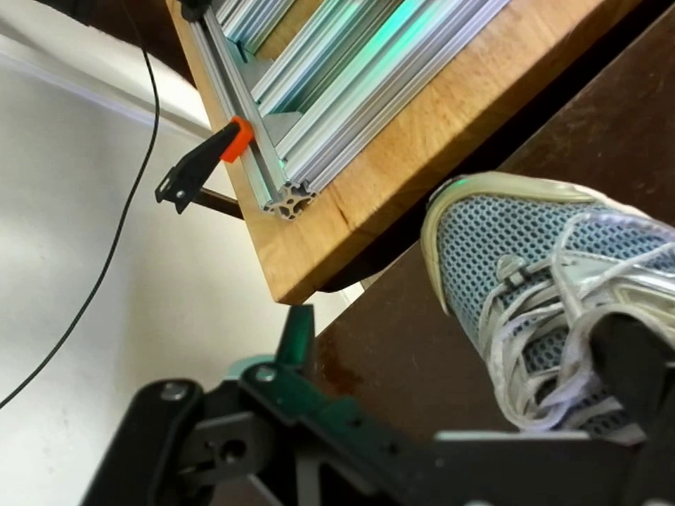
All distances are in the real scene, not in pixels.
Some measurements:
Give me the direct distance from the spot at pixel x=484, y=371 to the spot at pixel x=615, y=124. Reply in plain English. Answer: Roughly 6.1 inches.
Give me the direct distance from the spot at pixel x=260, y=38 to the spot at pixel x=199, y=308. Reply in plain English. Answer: Roughly 21.1 inches.
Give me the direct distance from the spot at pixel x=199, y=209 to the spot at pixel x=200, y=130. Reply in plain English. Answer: Roughly 13.1 inches.
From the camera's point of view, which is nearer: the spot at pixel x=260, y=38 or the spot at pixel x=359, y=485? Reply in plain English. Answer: That's the spot at pixel x=359, y=485.
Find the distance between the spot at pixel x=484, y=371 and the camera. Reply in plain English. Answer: 11.7 inches.
